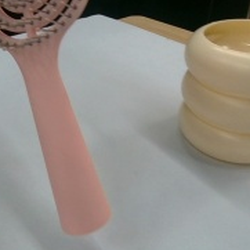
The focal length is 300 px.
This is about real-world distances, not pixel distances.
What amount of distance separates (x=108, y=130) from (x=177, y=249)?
0.458 feet

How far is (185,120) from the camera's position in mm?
279

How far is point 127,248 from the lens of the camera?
0.205m

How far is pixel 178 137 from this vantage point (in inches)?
11.68

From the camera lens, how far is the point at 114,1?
1053mm

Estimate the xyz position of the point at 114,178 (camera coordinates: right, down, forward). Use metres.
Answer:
(-0.010, 0.045, 0.255)

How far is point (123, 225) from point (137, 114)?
0.142m

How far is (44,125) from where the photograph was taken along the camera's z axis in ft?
0.528

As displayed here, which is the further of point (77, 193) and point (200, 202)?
point (200, 202)

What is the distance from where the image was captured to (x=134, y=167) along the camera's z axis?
26.4 cm

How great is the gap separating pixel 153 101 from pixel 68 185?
8.00 inches

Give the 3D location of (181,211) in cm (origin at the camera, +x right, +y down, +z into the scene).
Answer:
(4.2, 6.4, 22.7)

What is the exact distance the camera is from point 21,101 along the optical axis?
1.164 ft

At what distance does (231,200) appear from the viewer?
235 millimetres

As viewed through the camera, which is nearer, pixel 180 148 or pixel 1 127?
pixel 180 148

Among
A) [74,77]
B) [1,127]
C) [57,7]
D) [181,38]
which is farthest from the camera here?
[181,38]

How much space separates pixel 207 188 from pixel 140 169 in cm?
5.7

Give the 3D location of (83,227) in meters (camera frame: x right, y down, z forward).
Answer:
(-0.024, 0.058, 0.171)

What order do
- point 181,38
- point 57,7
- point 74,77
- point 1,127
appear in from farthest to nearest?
1. point 181,38
2. point 74,77
3. point 1,127
4. point 57,7

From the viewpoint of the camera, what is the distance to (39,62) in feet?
0.499

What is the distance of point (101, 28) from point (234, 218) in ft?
1.448

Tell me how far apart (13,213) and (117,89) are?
20.1cm

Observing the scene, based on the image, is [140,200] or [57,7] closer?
[57,7]
